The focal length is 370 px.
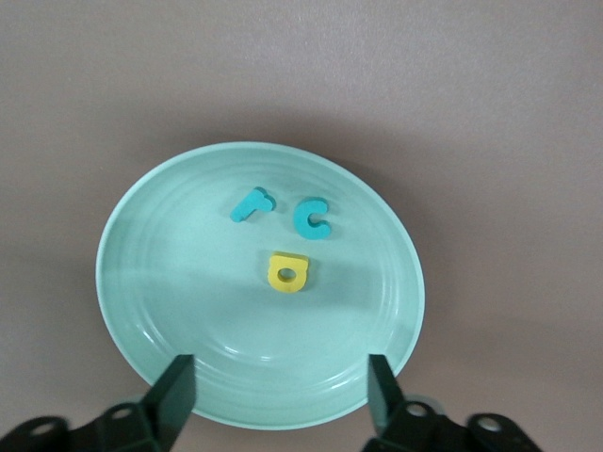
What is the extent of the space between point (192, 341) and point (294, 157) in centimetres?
15.0

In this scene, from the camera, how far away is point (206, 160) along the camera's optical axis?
199mm

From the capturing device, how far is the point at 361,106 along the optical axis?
203 millimetres

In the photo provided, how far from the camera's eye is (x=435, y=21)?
0.610 ft

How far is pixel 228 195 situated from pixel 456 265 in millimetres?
150

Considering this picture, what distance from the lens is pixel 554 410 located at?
0.268 metres

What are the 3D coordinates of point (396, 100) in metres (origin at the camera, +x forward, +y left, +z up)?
(0.200, -0.051, 0.072)

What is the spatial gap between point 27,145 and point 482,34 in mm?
268

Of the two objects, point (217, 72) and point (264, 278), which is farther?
point (264, 278)

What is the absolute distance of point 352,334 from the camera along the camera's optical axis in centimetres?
24.7

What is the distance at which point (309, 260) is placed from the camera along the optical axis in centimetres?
23.1

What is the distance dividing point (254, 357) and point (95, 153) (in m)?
0.170

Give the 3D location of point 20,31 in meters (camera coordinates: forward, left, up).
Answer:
(0.199, 0.155, 0.109)

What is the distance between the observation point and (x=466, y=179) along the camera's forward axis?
21.3cm

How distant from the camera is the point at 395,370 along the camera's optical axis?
0.754ft

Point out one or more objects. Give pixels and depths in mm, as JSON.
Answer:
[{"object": "green plate", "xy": [179, 282], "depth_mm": 242}]

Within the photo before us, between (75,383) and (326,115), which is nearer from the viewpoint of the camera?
(326,115)

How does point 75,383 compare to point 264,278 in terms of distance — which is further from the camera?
point 75,383
